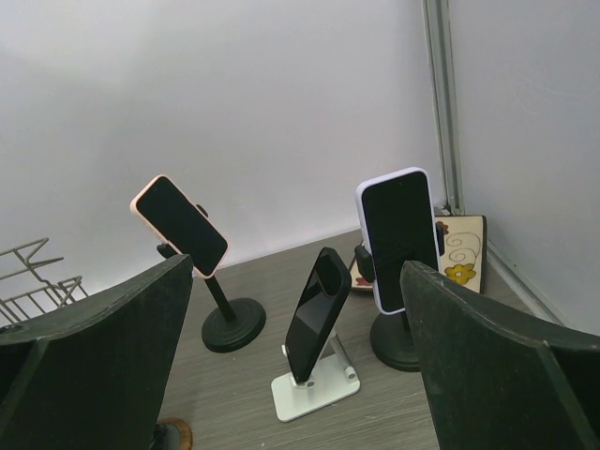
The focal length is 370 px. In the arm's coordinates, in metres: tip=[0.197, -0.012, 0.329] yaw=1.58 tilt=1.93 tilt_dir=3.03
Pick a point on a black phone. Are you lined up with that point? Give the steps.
Black phone: pixel (395, 201)
Spot straight below the gripper: below the image
Gap right in the image ≈ 0.069 m
Gap up in the image ≈ 0.194 m
Image right, in the arm's axes = (cos(yaw), sin(yaw)) = (cos(1.58), sin(1.58)) = (-0.009, 1.000)
Image up, in the arm's axes = (-sin(yaw), cos(yaw)) = (-1.000, -0.009)
Move = gap right * image right + gap up * image up = 0.069 * (-0.009, 1.000) + 0.194 * (-1.000, -0.009) = (-0.195, 0.067) m
New position = tip + move = (0.197, -0.012) + (-0.195, 0.067) = (0.002, 0.055) m
Length of the move = sqrt((-0.195)^2 + 0.067^2) = 0.206 m
Lined up (within 0.02 m)? 0.206 >= 0.02, so no
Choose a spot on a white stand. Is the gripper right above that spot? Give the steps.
White stand: pixel (334, 382)
Spot straight below the gripper: below the image
Gap right in the image ≈ -0.051 m
Gap up in the image ≈ 0.192 m
Image right, in the arm's axes = (cos(yaw), sin(yaw)) = (cos(1.58), sin(1.58)) = (-0.009, 1.000)
Image up, in the arm's axes = (-sin(yaw), cos(yaw)) = (-1.000, -0.009)
Move = gap right * image right + gap up * image up = -0.051 * (-0.009, 1.000) + 0.192 * (-1.000, -0.009) = (-0.192, -0.053) m
New position = tip + move = (0.197, -0.012) + (-0.192, -0.053) = (0.005, -0.065) m
Length of the move = sqrt((-0.192)^2 + (-0.053)^2) = 0.199 m
Lined up (within 0.02 m)? 0.199 >= 0.02, so no
